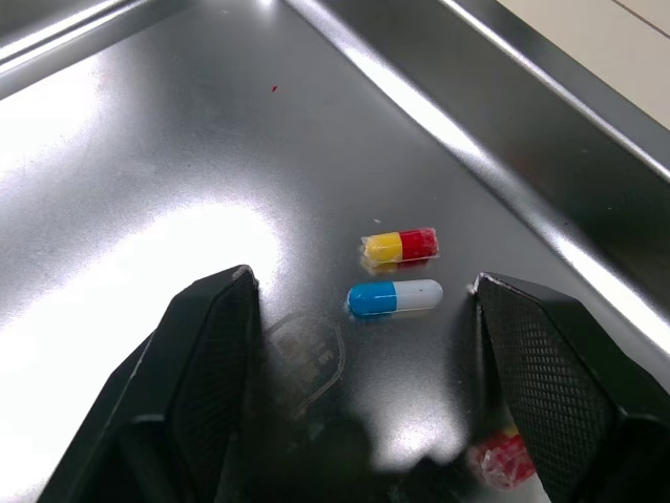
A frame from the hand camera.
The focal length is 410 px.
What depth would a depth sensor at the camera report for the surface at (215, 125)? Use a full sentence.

In this image, the depth of the surface at (215, 125) is roughly 11.8 cm.

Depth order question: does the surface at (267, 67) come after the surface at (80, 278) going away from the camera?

yes

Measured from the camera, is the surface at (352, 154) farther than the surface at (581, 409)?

yes

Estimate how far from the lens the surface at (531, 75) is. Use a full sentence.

From the lens, the surface at (531, 75) is about 10.1 cm away.

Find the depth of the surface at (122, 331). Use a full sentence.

The depth at the surface at (122, 331) is 9.6 cm.

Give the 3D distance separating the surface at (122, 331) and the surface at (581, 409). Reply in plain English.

Straight-line distance, the surface at (122, 331) to the surface at (581, 409): 9.4 cm.

